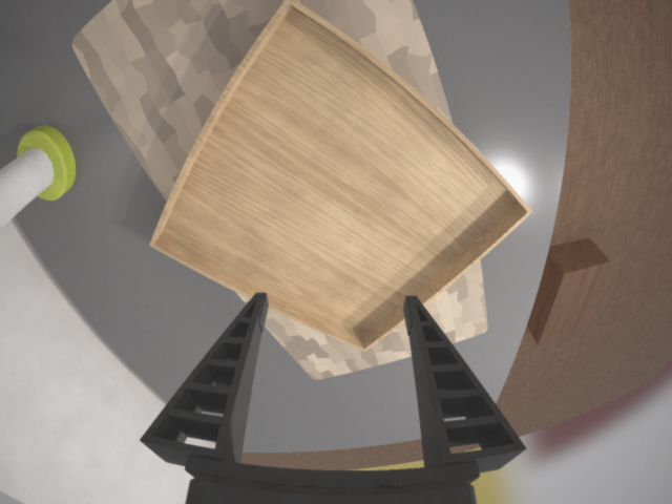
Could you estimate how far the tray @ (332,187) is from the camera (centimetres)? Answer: 31.4 cm
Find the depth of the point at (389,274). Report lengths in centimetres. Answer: 38.4 cm
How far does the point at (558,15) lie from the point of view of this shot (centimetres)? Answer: 20.2 cm
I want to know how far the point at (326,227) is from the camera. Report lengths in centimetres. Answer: 34.2 cm
